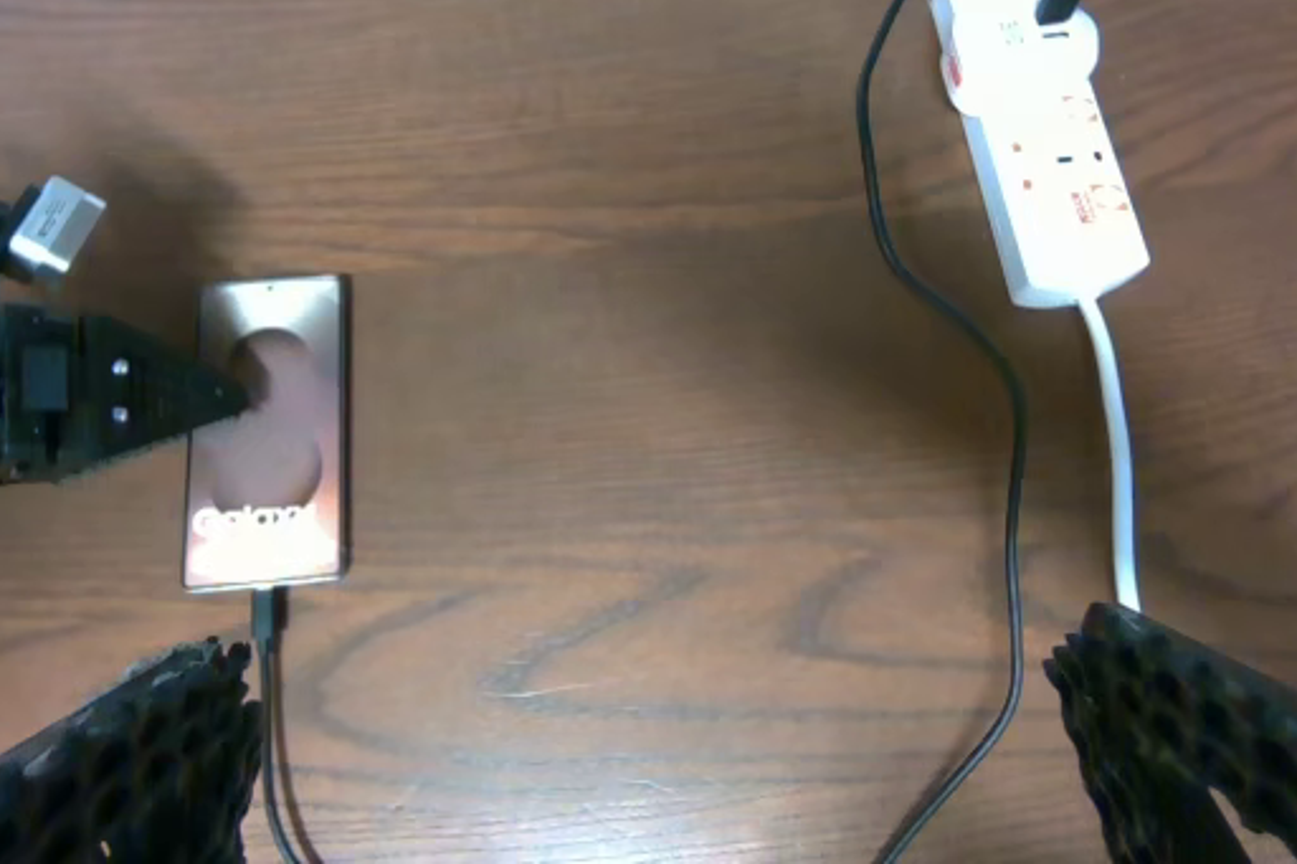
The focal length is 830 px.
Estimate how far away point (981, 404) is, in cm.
40.7
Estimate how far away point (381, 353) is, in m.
0.440
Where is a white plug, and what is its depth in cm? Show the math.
Pixel: (1019, 64)
Opposite edges: (969, 144), (1100, 114)
Span in the image = √((1100 - 969)² + (144 - 114)²) = 134 px
Real span ≈ 6.7 cm
Depth = focal length × real span / span in the image = 830 × 6.7 / 134 = 41.5 cm
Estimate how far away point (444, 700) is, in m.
0.382
